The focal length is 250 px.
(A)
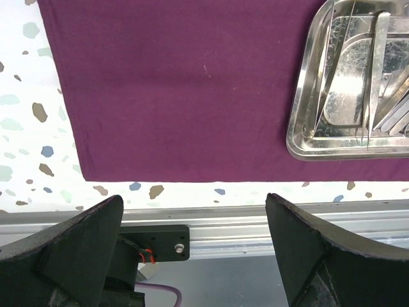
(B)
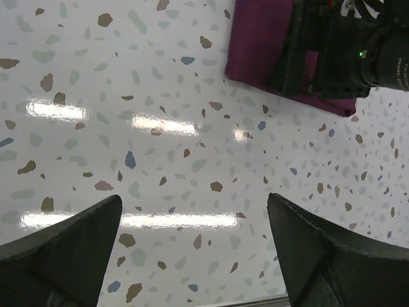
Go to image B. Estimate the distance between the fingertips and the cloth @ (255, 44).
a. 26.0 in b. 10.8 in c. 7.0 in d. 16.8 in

b. 10.8 in

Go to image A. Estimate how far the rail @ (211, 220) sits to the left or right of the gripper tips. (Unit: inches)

Right by 0.5 in

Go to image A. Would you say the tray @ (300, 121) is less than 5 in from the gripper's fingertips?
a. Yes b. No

b. No

